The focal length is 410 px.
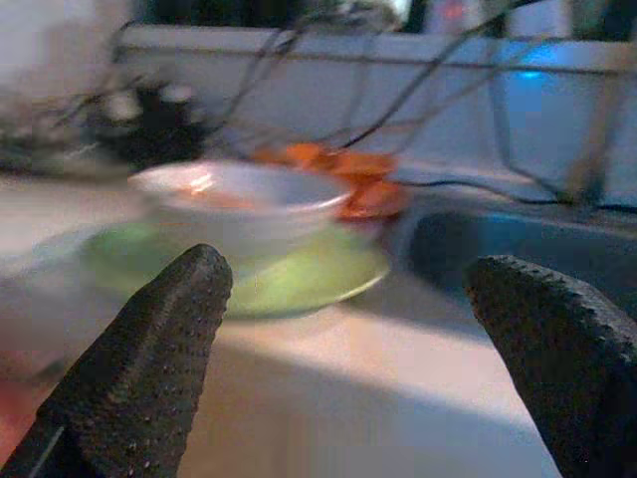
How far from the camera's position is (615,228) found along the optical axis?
54.9cm

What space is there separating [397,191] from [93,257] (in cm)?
40.0

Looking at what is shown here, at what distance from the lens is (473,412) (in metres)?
0.207

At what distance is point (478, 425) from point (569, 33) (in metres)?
0.577

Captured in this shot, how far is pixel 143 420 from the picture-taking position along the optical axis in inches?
2.40

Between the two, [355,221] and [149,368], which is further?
[355,221]

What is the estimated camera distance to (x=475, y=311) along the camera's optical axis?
0.333 ft

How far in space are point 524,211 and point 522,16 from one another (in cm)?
27.1

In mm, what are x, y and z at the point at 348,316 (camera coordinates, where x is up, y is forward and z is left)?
(-53, 281, -20)

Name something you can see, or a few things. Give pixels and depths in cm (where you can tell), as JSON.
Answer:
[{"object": "green plate", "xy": [300, 280], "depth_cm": 30.7}, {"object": "white bowl", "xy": [240, 204]}]

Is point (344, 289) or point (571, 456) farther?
point (344, 289)

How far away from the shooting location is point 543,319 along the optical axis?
2.92 inches

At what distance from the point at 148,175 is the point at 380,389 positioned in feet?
0.777

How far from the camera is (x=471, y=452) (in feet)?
0.693

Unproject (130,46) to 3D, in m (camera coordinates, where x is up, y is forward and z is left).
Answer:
(0.382, 0.790, 0.373)

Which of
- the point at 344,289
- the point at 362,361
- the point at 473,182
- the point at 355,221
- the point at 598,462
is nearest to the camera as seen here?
the point at 598,462

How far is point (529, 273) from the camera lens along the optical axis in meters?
0.081

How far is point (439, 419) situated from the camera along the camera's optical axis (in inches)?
8.36
